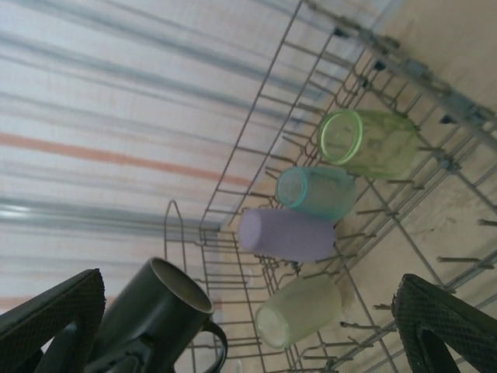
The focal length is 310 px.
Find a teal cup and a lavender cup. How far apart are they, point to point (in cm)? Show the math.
Teal cup: pixel (314, 192), depth ≈ 39.4 cm
Lavender cup: pixel (283, 233), depth ≈ 41.8 cm
Gap across the image ≈ 6.8 cm
Depth gap = 41.8 - 39.4 = 2.4 cm
Distance = sqrt(gap across the image^2 + depth gap^2) = sqrt(6.8^2 + 2.4^2) = 7.2 cm
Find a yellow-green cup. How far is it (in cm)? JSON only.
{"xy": [365, 144], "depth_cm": 32.3}
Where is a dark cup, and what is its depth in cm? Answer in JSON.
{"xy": [167, 307], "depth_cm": 25.3}
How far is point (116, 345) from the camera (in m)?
0.25
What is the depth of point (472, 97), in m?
0.34
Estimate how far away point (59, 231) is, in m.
0.91
